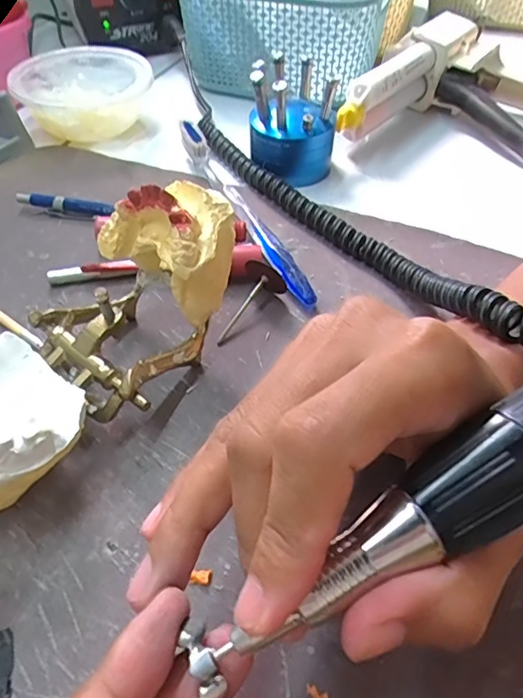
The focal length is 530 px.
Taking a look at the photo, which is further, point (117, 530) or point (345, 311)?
point (117, 530)

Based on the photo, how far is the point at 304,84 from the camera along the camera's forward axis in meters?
0.356

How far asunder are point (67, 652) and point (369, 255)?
232mm

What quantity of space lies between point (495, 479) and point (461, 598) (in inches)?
1.11

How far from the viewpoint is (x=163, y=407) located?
240mm

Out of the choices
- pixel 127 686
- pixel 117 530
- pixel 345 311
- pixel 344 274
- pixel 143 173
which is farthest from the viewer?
pixel 143 173

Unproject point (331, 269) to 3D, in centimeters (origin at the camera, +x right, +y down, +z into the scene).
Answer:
(4.0, -4.6, 30.4)

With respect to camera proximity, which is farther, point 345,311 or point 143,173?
point 143,173

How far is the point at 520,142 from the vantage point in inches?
14.54

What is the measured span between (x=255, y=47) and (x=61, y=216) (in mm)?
210

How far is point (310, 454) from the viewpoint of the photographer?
0.116 m

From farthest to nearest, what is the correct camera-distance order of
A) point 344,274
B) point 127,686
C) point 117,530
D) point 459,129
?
point 459,129 > point 344,274 > point 117,530 > point 127,686

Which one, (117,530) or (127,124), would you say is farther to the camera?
(127,124)

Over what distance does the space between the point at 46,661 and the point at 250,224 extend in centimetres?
23.4

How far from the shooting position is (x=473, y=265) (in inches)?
12.05

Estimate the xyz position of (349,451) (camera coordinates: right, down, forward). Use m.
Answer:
(0.019, 0.022, 0.117)

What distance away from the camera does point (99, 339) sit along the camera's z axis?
22.4 cm

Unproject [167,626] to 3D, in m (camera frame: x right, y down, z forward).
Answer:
(-0.022, 0.066, 0.129)

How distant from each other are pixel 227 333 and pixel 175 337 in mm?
26

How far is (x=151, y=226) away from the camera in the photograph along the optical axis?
9.03 inches

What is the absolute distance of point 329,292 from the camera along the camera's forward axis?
0.293 m

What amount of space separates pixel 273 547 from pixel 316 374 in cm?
4.5

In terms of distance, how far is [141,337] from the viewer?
0.269 metres
